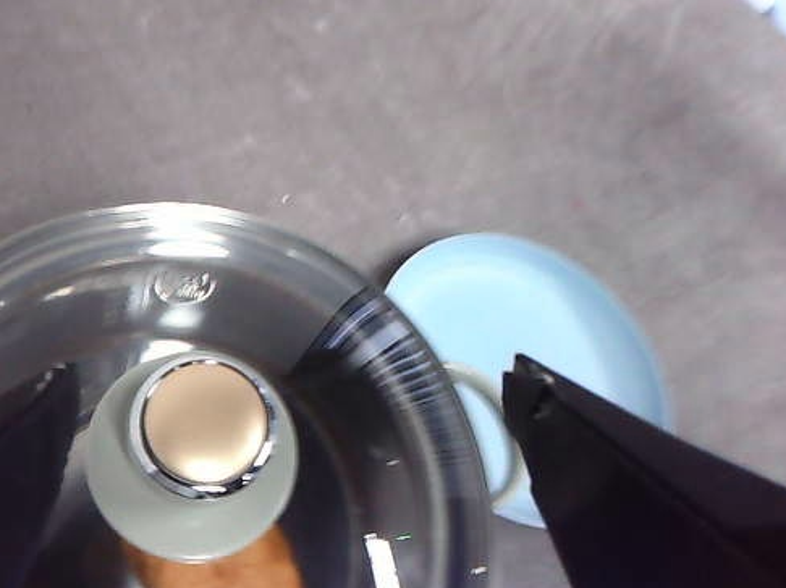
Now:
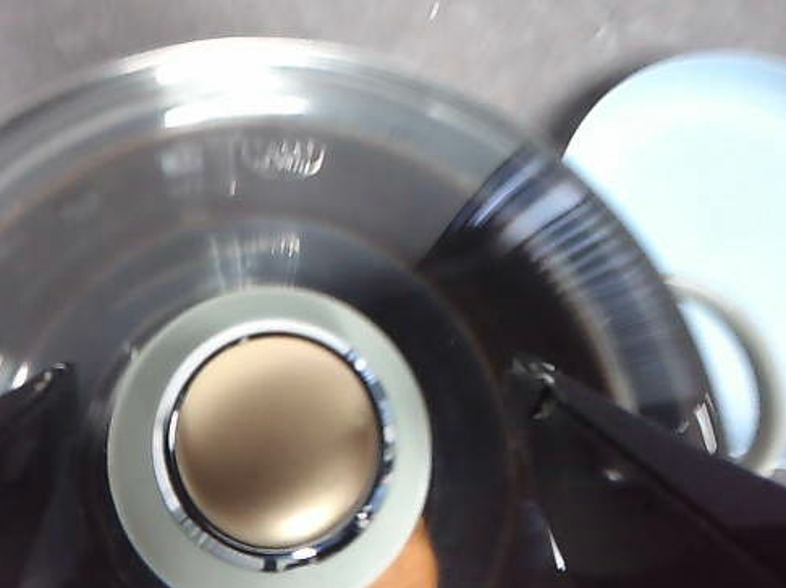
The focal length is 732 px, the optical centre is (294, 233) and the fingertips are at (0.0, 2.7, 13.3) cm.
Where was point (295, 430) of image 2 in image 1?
[217, 417]
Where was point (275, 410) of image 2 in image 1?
[205, 405]
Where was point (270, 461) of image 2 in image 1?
[202, 433]
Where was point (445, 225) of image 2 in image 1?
[307, 345]
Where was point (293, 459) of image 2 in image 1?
[215, 433]
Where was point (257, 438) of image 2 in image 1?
[194, 420]
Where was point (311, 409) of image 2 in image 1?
[227, 406]
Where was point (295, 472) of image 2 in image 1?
[216, 440]
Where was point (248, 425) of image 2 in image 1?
[189, 412]
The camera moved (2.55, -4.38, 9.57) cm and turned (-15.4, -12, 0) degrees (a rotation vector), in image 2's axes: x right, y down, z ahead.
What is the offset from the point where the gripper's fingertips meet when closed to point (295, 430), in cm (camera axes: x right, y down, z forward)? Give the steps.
In image 1: (217, 417)
Lens distortion: small
With the camera's turn undone = (217, 417) rotated by (15.4, 12, 0) degrees = (372, 216)
Parallax in y = 216 - 430 = -214 px
Pixels from centre = 216 - 233 = -17 px
Depth = (focal length × move down - pixels from centre × move ahead) / parallax = (732 × (-4.38) - (-17) × 9.57) / (-214) = (-3206.16 - (-162.69)) / (-214) = -3043.47 / (-214) = 14.2 cm
Right of the camera = (x - centre x) × depth / focal length = (295 - 294) × 14.2 / 732 = 0.0 cm
Down from the camera = (y - centre y) × depth / focal length = (430 - 233) × 14.2 / 732 = 3.8 cm
From the fingertips = (right, down, depth) - fingertips = (0.0, 3.8, 14.2) - (0.0, 2.7, 13.3) = (0.0, 1.1, 0.9) cm
Would closing now pinch that exact spot? maybe
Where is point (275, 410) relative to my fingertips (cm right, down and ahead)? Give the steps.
In image 1: (205, 405)
Lens distortion: small
With the camera's turn undone = (205, 405) rotated by (15.4, 12, 0) degrees = (360, 204)
Parallax in y = 204 - 410 = -206 px
Pixels from centre = 204 - 233 = -29 px
Depth = (focal length × move down - pixels from centre × move ahead) / parallax = (732 × (-4.38) - (-29) × 9.57) / (-206) = (-3206.16 - (-277.53)) / (-206) = -2928.63 / (-206) = 14.2 cm
Right of the camera = (x - centre x) × depth / focal length = (275 - 294) × 14.2 / 732 = -0.4 cm
Down from the camera = (y - centre y) × depth / focal length = (410 - 233) × 14.2 / 732 = 3.4 cm
From the fingertips = (right, down, depth) - fingertips = (-0.4, 3.4, 14.2) - (0.0, 2.7, 13.3) = (-0.4, 0.7, 0.9) cm
Would closing now pinch that exact spot? maybe
